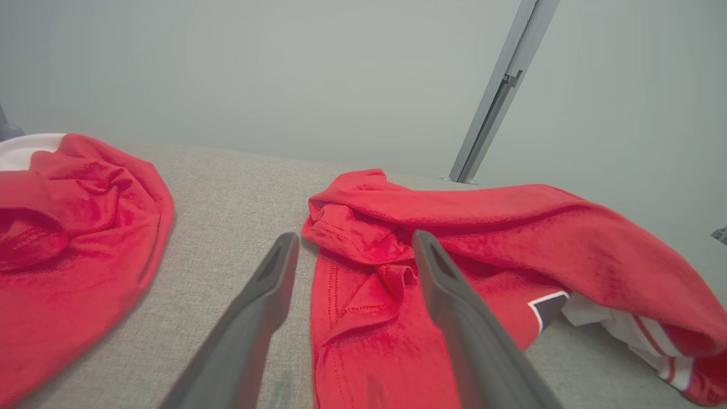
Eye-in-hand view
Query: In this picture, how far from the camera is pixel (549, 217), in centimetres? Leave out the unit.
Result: 21.1
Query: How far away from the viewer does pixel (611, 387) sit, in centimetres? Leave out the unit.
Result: 18.0
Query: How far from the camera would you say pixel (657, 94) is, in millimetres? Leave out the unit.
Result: 654
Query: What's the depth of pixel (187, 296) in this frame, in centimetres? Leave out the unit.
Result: 17.3
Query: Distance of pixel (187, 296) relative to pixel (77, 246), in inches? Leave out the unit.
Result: 2.8
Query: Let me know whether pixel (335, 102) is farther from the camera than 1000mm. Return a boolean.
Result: false
